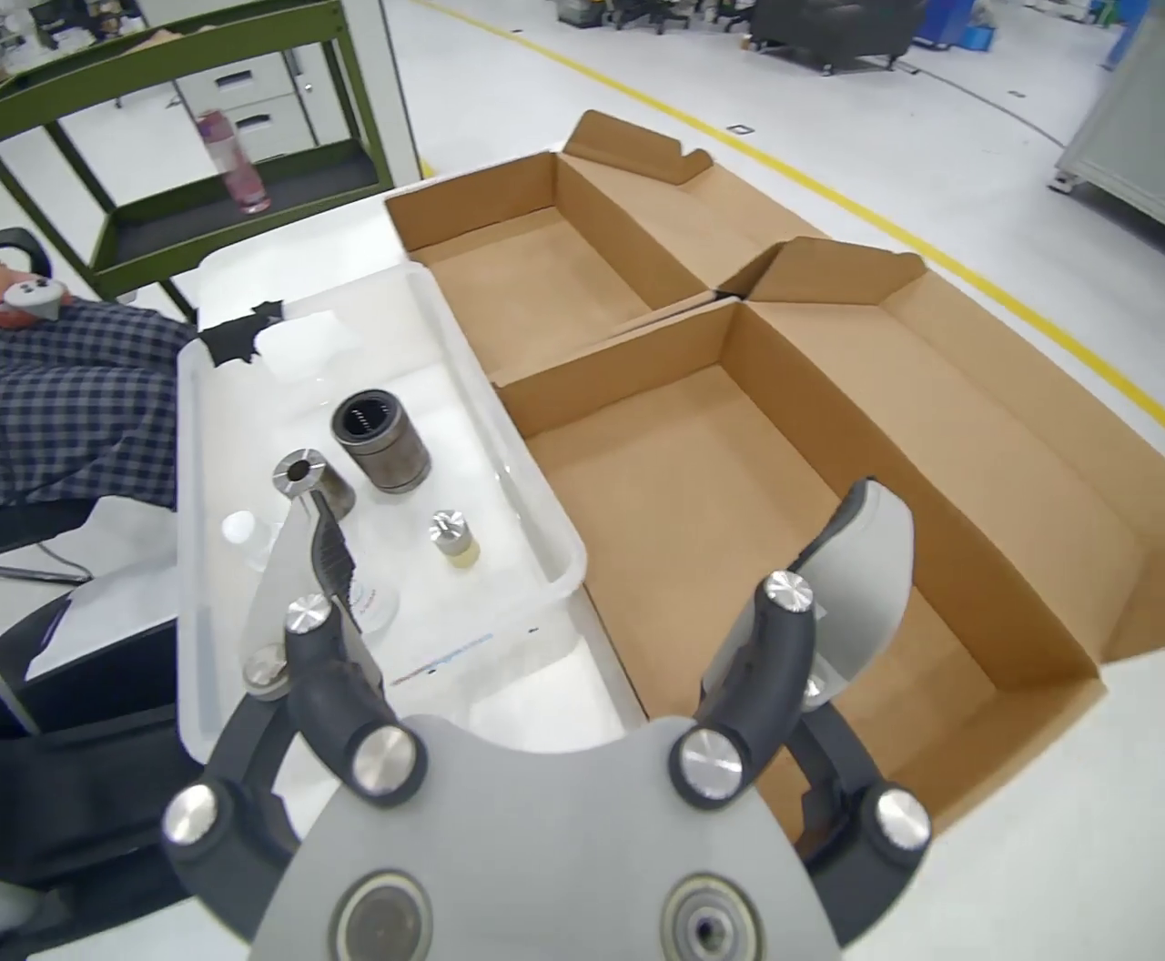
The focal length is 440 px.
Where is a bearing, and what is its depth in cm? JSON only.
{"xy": [379, 443], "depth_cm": 30.0}
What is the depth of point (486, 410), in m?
0.266
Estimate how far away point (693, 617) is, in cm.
29.1
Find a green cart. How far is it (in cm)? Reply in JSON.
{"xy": [182, 71], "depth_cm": 65.3}
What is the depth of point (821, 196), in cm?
177.8
